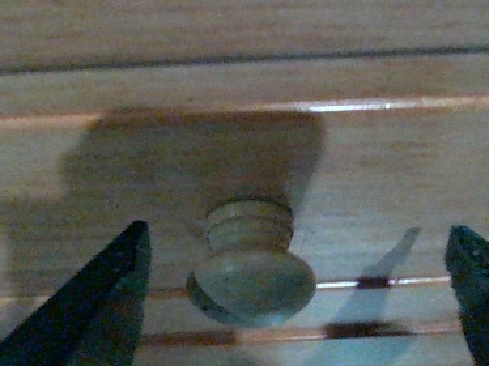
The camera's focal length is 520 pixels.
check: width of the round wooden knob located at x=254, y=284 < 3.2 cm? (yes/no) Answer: yes
